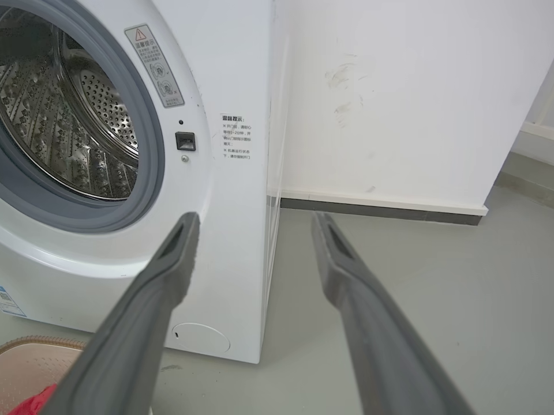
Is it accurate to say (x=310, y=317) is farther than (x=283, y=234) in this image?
No

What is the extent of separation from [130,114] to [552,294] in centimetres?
105.5

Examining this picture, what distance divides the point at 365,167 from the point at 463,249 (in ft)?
1.273

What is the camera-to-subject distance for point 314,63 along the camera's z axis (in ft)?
2.564

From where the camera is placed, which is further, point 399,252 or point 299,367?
point 399,252

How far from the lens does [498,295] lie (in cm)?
76.0

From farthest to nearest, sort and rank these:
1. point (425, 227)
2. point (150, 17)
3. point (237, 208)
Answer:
1. point (425, 227)
2. point (237, 208)
3. point (150, 17)

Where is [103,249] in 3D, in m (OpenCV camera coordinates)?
(-0.289, 0.070, 0.442)

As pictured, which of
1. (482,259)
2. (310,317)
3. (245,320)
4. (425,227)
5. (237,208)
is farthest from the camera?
(425,227)

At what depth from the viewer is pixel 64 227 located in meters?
0.424

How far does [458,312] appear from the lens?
716mm

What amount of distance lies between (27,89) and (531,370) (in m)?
1.231

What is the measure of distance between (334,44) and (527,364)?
0.861 m

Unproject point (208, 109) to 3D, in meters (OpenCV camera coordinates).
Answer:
(-0.069, -0.100, 0.279)

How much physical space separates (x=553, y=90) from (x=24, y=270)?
5.704 ft

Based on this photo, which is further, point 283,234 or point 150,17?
point 283,234

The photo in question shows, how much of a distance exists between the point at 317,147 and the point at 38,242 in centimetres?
76.4

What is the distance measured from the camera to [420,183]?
940 millimetres

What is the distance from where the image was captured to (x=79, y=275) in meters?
0.458

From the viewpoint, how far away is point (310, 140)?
0.909m

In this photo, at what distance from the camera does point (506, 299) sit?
2.469 feet

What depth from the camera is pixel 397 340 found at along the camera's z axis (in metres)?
0.067

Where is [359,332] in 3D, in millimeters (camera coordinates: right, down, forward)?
(21, 32, 74)
